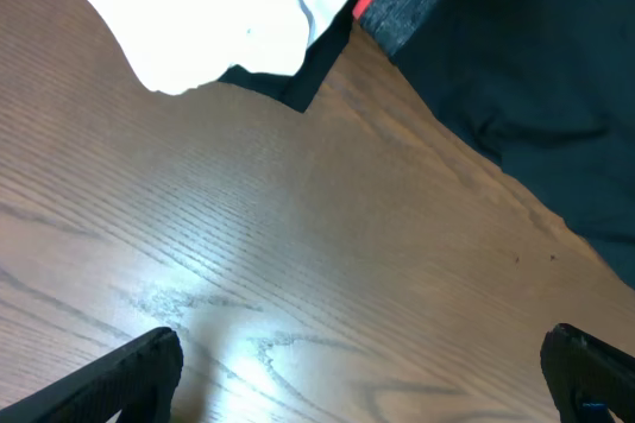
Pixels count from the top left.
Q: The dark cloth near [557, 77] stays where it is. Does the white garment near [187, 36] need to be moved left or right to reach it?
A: Right
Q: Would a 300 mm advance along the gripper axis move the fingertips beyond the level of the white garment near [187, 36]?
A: Yep
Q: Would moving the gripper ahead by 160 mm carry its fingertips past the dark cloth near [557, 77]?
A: Nope
